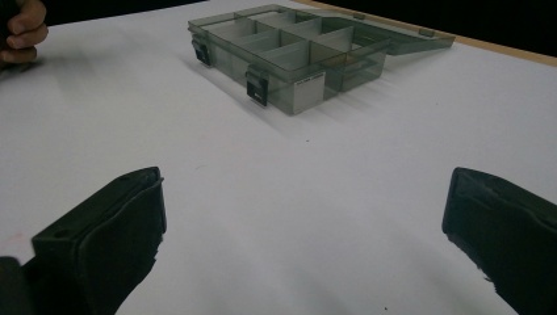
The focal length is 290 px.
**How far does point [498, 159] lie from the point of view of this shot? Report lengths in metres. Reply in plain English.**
The estimated depth of point [498, 159] from the camera is 0.204 metres.

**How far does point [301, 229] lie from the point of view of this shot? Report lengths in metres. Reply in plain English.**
The estimated depth of point [301, 229] from the camera is 0.161 metres.

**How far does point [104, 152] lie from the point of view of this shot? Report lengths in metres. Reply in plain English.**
The estimated depth of point [104, 152] from the camera is 0.216 metres.

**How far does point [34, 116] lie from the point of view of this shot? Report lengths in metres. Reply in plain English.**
The estimated depth of point [34, 116] from the camera is 0.261 metres.

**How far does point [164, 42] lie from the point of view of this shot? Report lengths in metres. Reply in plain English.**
The estimated depth of point [164, 42] from the camera is 0.408 metres.

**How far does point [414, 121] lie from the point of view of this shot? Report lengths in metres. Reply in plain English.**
The estimated depth of point [414, 121] from the camera is 0.242 metres.

